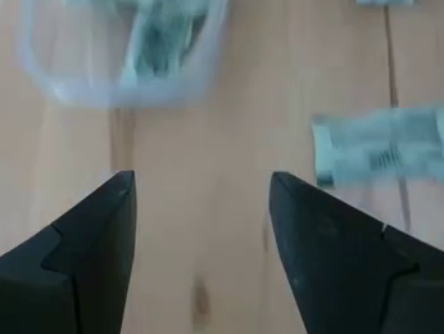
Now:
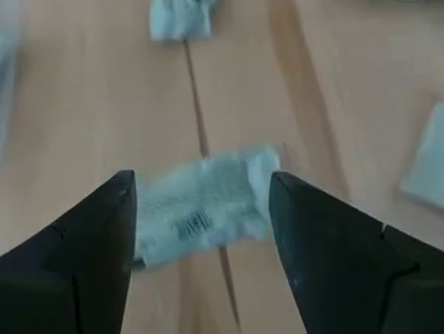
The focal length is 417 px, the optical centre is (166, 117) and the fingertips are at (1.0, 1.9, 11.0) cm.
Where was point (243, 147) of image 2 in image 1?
[432, 103]
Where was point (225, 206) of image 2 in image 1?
[415, 147]
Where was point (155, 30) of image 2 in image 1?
out of view
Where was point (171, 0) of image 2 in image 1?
out of view
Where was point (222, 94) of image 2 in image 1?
[417, 56]
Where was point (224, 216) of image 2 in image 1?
[414, 155]
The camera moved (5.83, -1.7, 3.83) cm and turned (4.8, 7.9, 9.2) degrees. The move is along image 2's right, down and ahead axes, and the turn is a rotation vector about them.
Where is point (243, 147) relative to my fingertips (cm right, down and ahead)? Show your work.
In image 1: (432, 103)
Lens distortion: small
Corrected for the turn = (432, 103) rotated by (-4.8, -7.9, -9.2) degrees = (354, 103)
Shift in x = 354 - 243 = 111 px
Pixels from centre = 354 - 166 = 188 px
Depth = (focal length × move right - pixels from centre × move ahead) / shift = (417 × 5.83 - 188 × 3.83) / 111 = (2431.11 - 720.04) / 111 = 1711.07 / 111 = 15.4 cm
Right of the camera = (x - centre x) × depth / focal length = (243 - 166) × 15.4 / 417 = 2.8 cm
Down from the camera = (y - centre y) × depth / focal length = (147 - 117) × 15.4 / 417 = 1.1 cm
Offset = (right, down, depth) - fingertips = (2.8, 1.1, 15.4) - (1.0, 1.9, 11.0) = (1.8, -0.8, 4.4) cm
Between the fingers? no
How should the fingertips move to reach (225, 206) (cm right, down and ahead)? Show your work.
In image 1: (415, 147)
Lens distortion: small
Corrected for the turn = (415, 147) rotated by (-4.8, -7.9, -9.2) degrees = (348, 146)
Shift in x = 348 - 225 = 123 px
Pixels from centre = 348 - 166 = 182 px
Depth = (focal length × move right - pixels from centre × move ahead) / shift = (417 × 5.83 - 182 × 3.83) / 123 = (2431.11 - 697.06) / 123 = 1734.05 / 123 = 14.1 cm
Right of the camera = (x - centre x) × depth / focal length = (225 - 166) × 14.1 / 417 = 2.0 cm
Down from the camera = (y - centre y) × depth / focal length = (206 - 117) × 14.1 / 417 = 3.0 cm
Offset = (right, down, depth) - fingertips = (2.0, 3.0, 14.1) - (1.0, 1.9, 11.0) = (1.0, 1.1, 3.1) cm
Between the fingers? no
